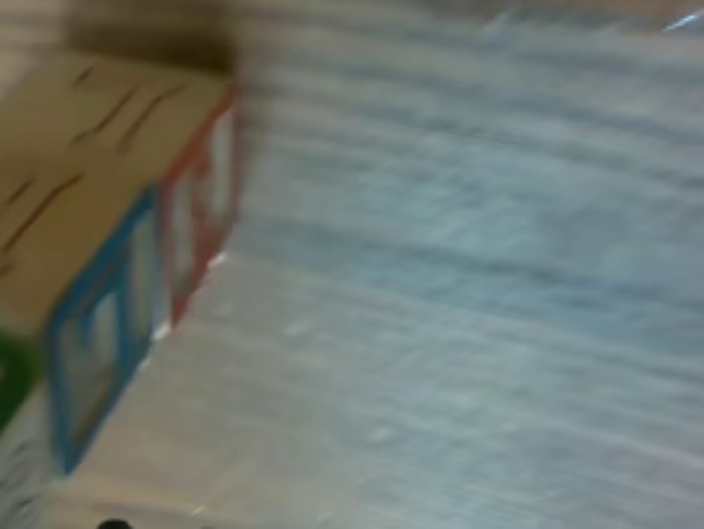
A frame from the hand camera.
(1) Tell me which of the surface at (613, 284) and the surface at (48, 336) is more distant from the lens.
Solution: surface at (613, 284)
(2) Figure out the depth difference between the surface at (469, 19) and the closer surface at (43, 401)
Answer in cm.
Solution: 3.0
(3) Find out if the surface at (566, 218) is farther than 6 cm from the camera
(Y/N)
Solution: Y.
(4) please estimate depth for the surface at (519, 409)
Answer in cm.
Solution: 15.7
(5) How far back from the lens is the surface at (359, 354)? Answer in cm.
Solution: 15.9
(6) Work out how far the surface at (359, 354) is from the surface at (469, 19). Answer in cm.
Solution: 6.6
